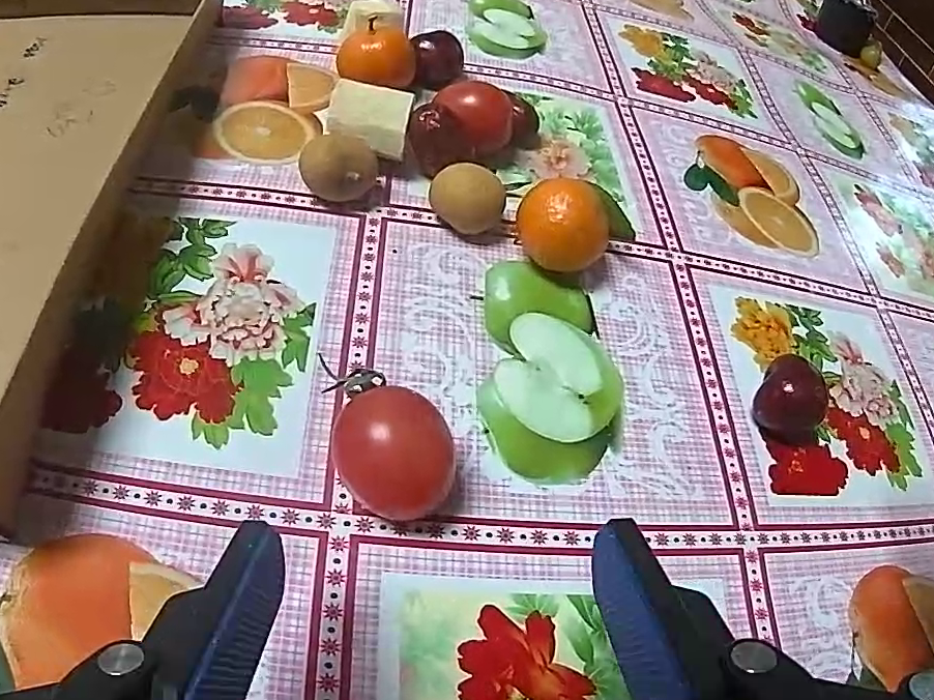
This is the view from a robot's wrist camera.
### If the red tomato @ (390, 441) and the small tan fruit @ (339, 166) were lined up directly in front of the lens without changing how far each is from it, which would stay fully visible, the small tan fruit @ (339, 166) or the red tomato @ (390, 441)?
The red tomato

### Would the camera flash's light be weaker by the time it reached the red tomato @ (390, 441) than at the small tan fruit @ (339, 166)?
No

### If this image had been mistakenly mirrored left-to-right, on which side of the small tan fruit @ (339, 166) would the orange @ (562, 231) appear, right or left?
Left

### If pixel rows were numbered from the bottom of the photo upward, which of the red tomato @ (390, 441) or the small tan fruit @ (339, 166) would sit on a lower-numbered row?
The red tomato

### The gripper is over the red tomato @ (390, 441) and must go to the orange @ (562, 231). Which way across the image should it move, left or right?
Right

